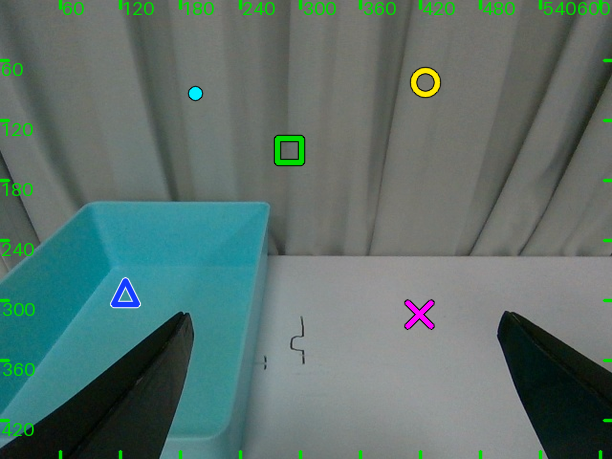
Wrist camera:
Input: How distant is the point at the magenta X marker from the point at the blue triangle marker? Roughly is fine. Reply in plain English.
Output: The point at the blue triangle marker and the point at the magenta X marker sit about 38 cm from each other.
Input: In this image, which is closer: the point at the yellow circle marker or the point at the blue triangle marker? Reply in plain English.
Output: Of the two, the point at the yellow circle marker and the point at the blue triangle marker, the one nearest the camera is the point at the yellow circle marker.
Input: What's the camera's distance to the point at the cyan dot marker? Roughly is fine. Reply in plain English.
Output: From the look of it, the point at the cyan dot marker is 43 cm from the camera.
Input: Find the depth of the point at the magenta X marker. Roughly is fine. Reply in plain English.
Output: The point at the magenta X marker appears at a camera distance of 47 cm.
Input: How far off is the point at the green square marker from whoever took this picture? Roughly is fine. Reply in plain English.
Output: The point at the green square marker appears at a camera distance of 47 cm.
